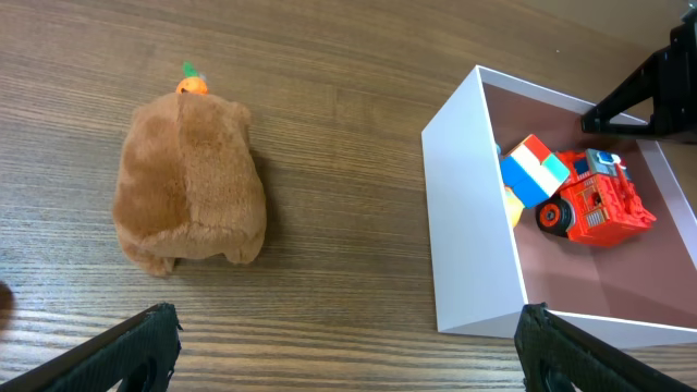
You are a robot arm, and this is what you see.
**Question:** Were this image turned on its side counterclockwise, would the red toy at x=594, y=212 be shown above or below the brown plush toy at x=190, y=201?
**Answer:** above

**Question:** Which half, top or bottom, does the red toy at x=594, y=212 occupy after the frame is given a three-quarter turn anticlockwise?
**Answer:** bottom

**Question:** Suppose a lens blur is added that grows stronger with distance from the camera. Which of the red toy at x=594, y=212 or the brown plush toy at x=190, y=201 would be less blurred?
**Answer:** the brown plush toy

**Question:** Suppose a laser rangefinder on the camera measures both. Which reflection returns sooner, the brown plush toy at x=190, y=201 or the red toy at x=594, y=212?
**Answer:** the brown plush toy

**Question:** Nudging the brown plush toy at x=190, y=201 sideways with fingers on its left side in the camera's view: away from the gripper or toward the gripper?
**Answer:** toward the gripper

